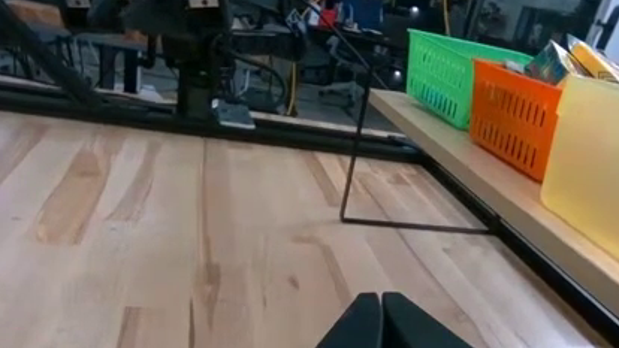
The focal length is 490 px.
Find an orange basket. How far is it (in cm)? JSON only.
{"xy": [515, 100], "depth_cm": 31.5}
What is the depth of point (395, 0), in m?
3.49
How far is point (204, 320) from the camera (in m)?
0.35
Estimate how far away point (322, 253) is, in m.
0.47
